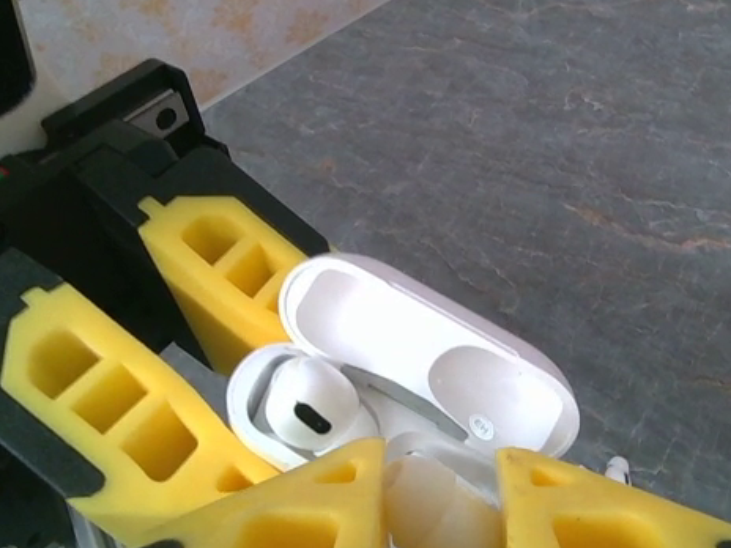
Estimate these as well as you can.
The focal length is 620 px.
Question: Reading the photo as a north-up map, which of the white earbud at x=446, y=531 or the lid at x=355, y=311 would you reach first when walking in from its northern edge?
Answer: the lid

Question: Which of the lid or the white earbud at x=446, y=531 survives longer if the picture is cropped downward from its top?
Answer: the white earbud

